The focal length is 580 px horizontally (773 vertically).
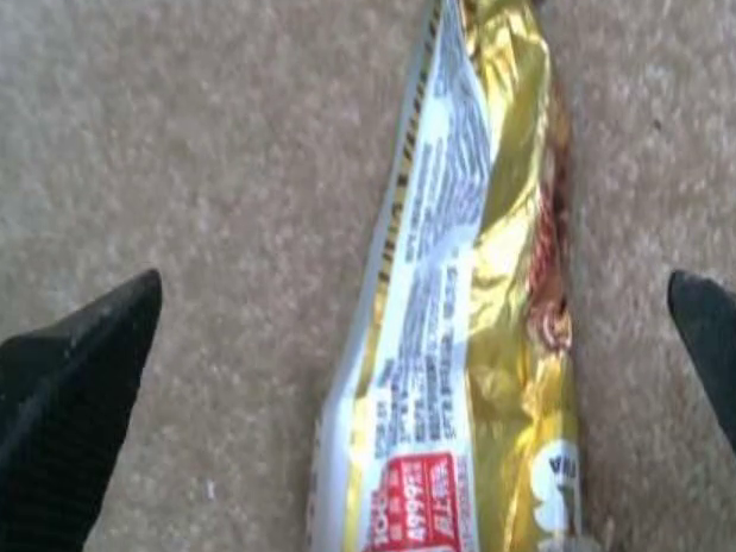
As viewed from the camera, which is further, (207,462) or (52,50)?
(52,50)

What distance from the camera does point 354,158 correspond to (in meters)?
0.180

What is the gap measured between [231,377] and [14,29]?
131 millimetres

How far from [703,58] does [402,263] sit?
10.5cm

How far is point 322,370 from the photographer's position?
0.166 m

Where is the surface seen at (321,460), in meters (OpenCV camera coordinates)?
(-0.012, 0.034, 0.140)

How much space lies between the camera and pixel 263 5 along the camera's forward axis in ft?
0.648

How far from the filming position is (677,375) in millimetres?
155

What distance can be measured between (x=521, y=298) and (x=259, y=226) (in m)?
0.084

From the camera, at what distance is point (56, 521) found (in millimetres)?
81

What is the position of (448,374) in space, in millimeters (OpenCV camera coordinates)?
(19, 17, 134)

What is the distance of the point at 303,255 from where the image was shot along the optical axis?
6.88 inches

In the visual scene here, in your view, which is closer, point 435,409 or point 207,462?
point 435,409

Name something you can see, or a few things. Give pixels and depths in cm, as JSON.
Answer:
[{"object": "gold wrapper", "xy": [469, 352], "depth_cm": 13.3}]

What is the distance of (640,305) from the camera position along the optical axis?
0.528ft

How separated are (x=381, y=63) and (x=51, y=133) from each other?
11.3 centimetres

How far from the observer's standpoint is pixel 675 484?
5.88 inches
